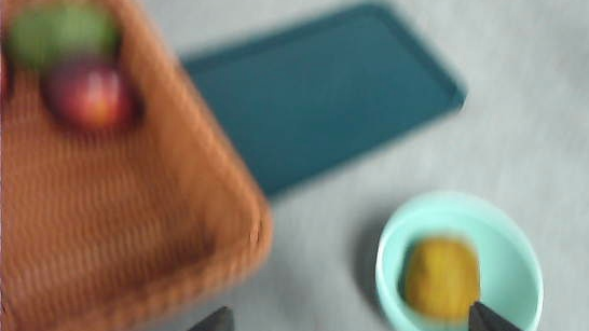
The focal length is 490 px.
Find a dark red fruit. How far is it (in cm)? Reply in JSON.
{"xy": [90, 95], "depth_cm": 33.4}
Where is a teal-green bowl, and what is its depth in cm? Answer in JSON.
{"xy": [511, 291], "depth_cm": 36.7}
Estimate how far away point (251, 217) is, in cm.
31.5
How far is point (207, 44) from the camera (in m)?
0.46
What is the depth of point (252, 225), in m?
0.31
